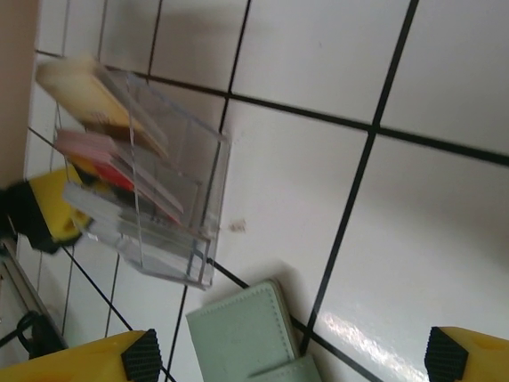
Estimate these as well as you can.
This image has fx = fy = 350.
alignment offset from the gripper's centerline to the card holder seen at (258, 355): left by 1.6 cm; down by 7.0 cm
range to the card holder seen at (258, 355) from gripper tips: 9.4 cm
